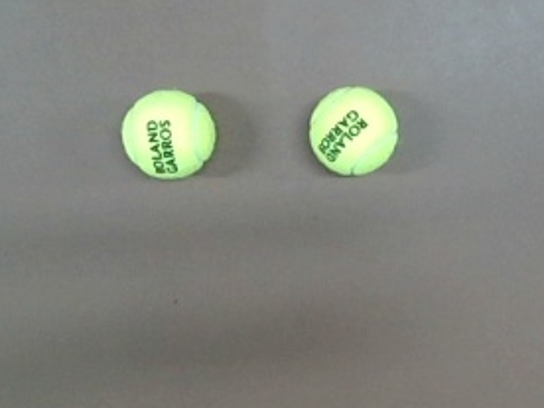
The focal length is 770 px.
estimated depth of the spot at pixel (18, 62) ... 0.66 meters
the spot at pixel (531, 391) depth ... 0.63 meters
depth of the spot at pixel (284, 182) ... 0.64 meters
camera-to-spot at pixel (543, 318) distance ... 0.62 meters
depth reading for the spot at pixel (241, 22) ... 0.63 meters
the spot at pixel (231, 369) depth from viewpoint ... 0.67 meters
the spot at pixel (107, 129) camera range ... 0.66 meters
